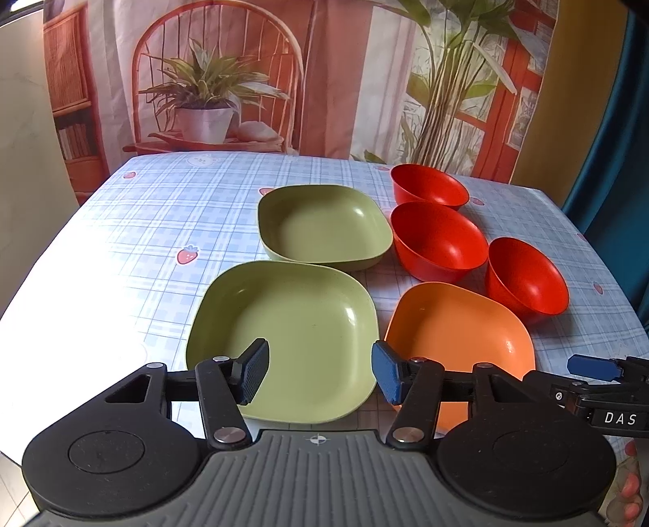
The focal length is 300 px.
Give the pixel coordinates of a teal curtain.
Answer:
(609, 142)

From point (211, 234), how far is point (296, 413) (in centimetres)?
24.3

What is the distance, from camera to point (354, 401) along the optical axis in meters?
0.204

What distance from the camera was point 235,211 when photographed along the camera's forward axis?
1.305ft

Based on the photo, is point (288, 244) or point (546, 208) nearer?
point (288, 244)

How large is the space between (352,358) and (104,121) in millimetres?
832

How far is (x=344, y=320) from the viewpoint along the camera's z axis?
0.895ft

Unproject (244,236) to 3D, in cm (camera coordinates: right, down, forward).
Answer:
(-9.0, -4.5, 36.2)

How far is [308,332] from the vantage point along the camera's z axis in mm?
265

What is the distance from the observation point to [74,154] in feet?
2.094

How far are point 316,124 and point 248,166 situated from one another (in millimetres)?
215

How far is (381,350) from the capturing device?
12.2cm

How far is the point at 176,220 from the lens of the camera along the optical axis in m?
0.374

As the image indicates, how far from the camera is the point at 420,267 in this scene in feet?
0.979

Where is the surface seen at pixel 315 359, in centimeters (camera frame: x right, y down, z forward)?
(-0.2, 7.2, 24.8)

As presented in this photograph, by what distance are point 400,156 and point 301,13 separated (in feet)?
1.268

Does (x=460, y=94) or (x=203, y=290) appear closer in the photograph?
(x=203, y=290)

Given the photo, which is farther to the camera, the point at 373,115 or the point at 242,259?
the point at 373,115

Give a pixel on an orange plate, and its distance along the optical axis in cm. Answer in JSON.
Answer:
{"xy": [458, 333], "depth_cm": 27.7}
